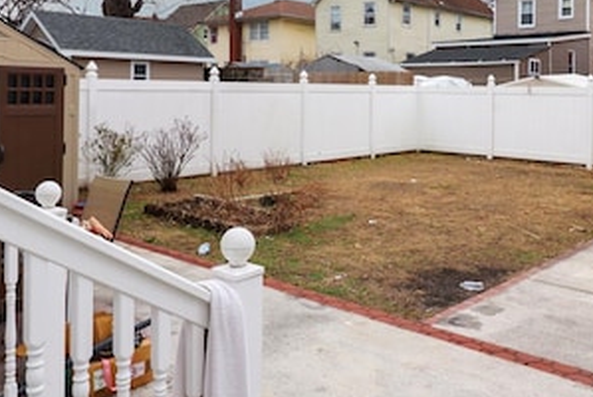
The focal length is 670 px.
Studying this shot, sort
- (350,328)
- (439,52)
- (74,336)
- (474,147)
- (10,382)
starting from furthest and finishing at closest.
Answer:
(439,52), (474,147), (350,328), (10,382), (74,336)

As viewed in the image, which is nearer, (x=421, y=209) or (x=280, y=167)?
(x=421, y=209)

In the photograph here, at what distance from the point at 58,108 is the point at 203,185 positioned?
3333mm

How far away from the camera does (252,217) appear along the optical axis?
8.70 meters

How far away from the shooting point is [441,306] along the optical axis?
5317 millimetres

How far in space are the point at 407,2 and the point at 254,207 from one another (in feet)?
89.3

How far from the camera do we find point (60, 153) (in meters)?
9.24

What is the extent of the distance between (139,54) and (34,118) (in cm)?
1329

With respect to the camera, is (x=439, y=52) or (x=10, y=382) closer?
(x=10, y=382)

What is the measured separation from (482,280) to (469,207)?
13.2 ft

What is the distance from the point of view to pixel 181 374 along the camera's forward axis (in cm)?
188

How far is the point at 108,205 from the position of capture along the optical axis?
18.0 feet

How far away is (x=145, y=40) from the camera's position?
22.4m

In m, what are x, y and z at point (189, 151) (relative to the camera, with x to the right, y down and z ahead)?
(-1.93, -0.86, 12.38)

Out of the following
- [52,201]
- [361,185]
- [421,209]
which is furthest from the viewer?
[361,185]

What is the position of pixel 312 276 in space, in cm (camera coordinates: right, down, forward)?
(16, 72, 618)

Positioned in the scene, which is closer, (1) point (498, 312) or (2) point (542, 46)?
(1) point (498, 312)

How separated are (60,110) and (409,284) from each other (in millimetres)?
5618

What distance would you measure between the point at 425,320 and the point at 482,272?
5.39ft

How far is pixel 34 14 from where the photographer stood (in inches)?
827

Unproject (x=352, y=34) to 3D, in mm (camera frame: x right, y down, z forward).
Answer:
(2978, -8625, 34986)

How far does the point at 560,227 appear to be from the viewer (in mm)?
8534

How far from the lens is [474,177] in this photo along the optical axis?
13.4m
